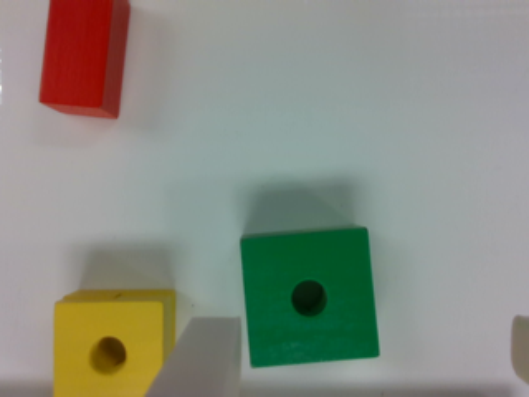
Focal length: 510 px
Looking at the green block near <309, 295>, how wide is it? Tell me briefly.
Maybe 2.2 inches.
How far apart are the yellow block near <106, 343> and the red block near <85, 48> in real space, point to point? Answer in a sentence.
I get 5.2 inches.
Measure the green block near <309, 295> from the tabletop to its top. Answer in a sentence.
I'd say 1.2 inches.
